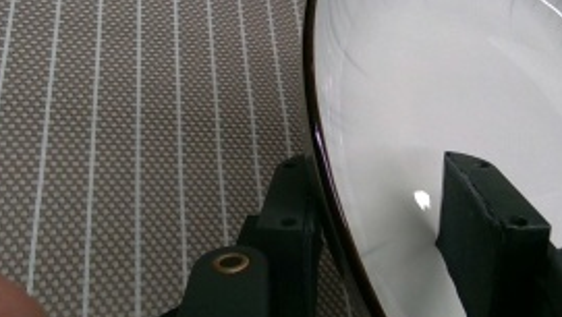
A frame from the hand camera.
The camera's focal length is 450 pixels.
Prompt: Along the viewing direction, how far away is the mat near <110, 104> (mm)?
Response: 153

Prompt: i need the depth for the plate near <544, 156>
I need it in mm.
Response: 159

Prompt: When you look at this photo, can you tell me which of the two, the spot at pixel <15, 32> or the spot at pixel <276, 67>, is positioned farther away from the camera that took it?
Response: spot at pixel <276, 67>

